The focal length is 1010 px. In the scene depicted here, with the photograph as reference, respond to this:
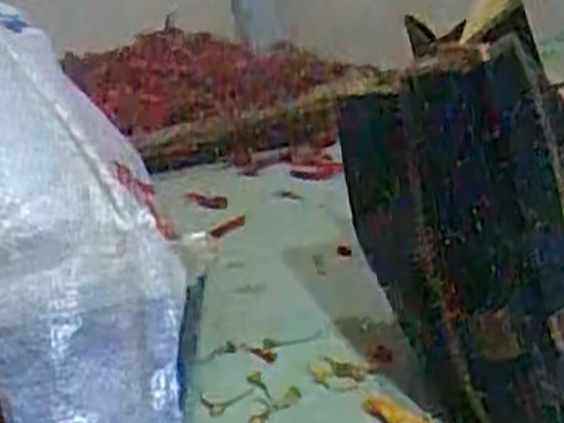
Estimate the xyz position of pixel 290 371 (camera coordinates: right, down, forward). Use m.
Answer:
(0.006, 0.122, 0.769)

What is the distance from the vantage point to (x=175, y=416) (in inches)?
16.30

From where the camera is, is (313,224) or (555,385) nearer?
(555,385)

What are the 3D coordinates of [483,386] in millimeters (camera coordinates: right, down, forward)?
(131, 114, 657)

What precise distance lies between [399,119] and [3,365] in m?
0.355

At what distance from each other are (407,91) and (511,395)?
0.679ft

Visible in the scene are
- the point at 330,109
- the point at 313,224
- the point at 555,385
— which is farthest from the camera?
the point at 330,109

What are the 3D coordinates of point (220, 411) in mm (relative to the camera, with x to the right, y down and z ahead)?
(-44, 142, 715)

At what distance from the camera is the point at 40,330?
1.130ft

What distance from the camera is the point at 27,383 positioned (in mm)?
345

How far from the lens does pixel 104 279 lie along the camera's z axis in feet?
1.171

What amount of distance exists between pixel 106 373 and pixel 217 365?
44.0 cm

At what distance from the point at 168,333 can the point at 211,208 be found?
2.657 ft

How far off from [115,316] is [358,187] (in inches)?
14.54

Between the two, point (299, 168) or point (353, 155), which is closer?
point (353, 155)

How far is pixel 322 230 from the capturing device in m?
1.017

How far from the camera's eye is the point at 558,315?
2.060 feet

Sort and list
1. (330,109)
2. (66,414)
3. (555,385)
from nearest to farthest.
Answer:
(66,414) < (555,385) < (330,109)

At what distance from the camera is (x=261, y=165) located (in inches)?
51.59

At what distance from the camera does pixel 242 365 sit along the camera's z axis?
79.0 cm

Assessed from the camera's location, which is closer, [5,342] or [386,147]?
[5,342]

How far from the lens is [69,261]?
13.83 inches

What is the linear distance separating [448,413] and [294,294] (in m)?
0.258
